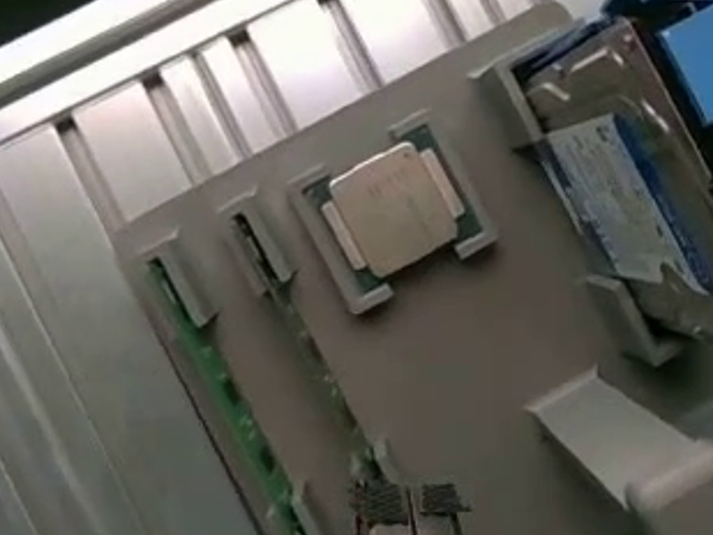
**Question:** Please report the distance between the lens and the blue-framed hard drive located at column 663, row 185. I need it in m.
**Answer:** 0.251 m

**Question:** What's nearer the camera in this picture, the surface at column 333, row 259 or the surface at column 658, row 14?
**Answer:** the surface at column 658, row 14

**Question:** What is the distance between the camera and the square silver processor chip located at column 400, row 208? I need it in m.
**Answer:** 0.353 m

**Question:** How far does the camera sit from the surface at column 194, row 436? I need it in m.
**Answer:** 0.377 m

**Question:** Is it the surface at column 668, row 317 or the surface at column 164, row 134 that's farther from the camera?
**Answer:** the surface at column 164, row 134

